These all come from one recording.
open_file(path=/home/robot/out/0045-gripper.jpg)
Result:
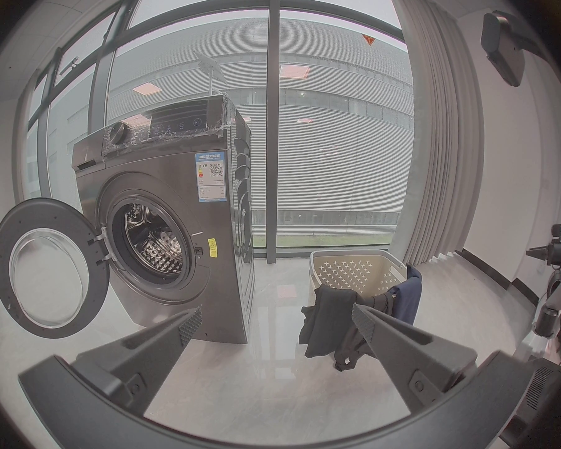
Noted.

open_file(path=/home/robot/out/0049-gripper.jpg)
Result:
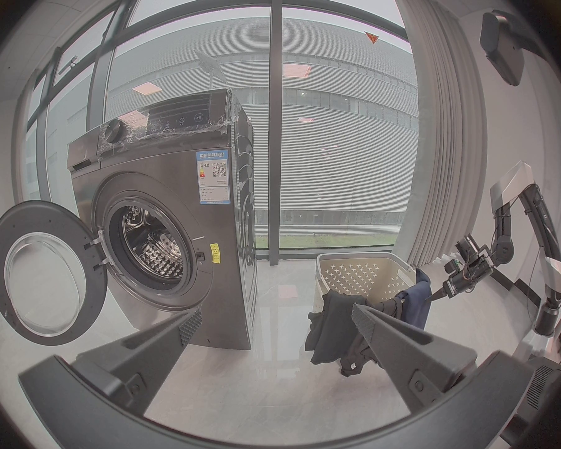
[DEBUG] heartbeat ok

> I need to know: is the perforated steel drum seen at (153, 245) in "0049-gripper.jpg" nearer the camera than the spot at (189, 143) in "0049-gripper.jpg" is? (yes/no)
No.
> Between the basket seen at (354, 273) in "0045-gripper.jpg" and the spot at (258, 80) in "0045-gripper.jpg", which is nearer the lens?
The basket seen at (354, 273) in "0045-gripper.jpg".
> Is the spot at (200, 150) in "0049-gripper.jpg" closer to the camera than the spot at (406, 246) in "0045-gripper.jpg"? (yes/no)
Yes.
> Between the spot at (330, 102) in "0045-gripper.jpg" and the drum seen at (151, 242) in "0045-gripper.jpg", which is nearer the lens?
The drum seen at (151, 242) in "0045-gripper.jpg".
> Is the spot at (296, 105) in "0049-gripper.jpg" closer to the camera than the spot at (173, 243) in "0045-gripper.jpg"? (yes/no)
No.
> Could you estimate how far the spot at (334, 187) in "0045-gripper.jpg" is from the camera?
115.9 centimetres.
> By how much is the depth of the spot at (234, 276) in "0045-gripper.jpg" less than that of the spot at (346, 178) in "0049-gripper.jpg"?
68.3 centimetres.
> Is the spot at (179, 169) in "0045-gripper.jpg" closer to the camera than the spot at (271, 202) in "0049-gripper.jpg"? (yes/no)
Yes.
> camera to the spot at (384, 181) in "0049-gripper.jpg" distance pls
112.2 centimetres.
